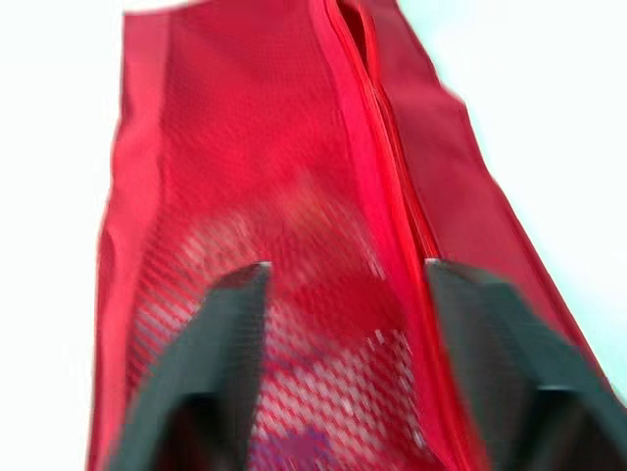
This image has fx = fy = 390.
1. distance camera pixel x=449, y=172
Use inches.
5.7
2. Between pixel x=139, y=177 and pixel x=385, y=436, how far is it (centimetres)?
14.3
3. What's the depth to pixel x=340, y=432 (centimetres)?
11.1
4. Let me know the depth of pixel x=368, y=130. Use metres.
0.151
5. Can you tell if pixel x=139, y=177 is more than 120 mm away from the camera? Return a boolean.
True
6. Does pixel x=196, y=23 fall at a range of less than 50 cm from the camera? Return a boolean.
True
